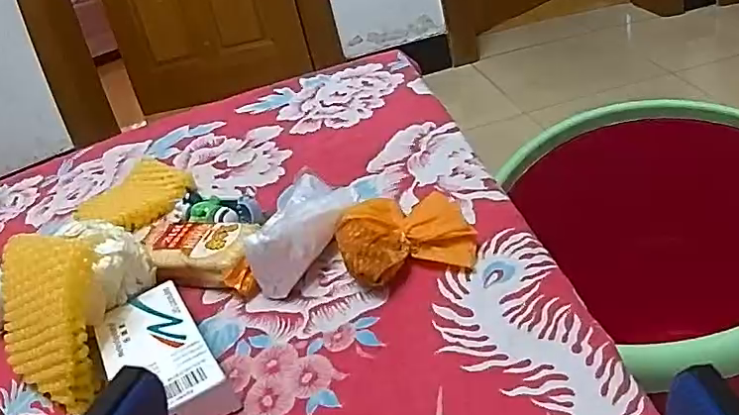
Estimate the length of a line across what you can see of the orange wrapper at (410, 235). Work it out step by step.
True size ≈ 6.5 cm
Endpoints: (339, 249), (470, 224)
Size in pixels = √((470 − 339)² + (249 − 224)²) = 133 px
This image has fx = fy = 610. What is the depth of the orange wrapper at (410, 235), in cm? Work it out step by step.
Distance = focal length × true size / size in pixels = 610 × 6.5 / 133 = 29.8 cm
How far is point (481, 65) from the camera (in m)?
2.03
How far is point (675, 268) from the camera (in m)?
0.47
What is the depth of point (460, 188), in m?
0.35
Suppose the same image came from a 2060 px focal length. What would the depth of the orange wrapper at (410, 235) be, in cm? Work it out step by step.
Distance = focal length × true size / size in pixels = 2060 × 6.5 / 133 = 100.7 cm
